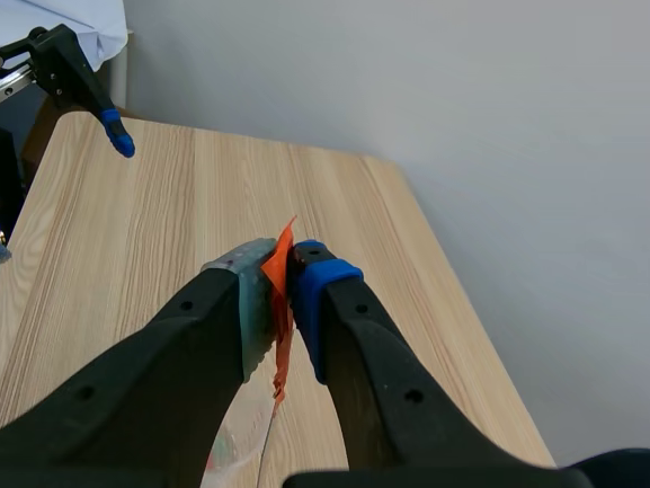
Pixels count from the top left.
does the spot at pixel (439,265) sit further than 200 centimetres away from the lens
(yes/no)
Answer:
No.
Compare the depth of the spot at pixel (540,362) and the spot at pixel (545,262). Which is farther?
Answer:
The spot at pixel (540,362).
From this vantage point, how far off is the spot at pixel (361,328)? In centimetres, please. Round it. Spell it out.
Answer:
Eight centimetres.
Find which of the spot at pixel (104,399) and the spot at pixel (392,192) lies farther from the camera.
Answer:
The spot at pixel (392,192).
